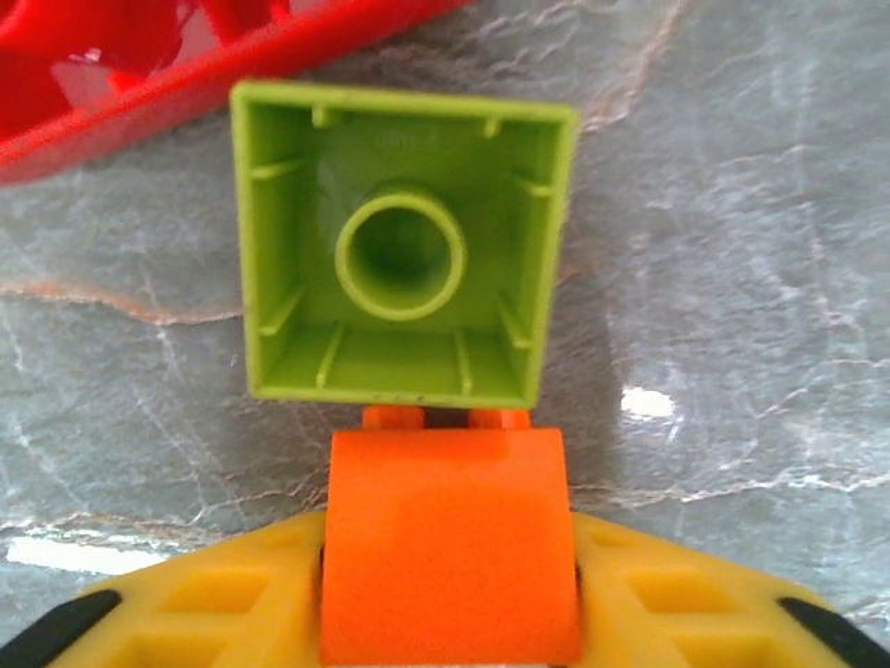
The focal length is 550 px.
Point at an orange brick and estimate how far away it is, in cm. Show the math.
Location: (448, 543)
Opposite edges: (326, 535), (573, 535)
Size in the image = 573 - 326 = 247 px
Physical size: about 3.2 cm
Distance from the camera = focal length * physical size / size in the image = 550 * 3.2 / 247 = 7.1 cm
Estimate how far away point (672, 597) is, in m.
0.071
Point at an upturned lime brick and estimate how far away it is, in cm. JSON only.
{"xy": [403, 279], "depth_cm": 6.9}
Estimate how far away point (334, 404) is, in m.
0.087
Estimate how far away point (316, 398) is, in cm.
6.0
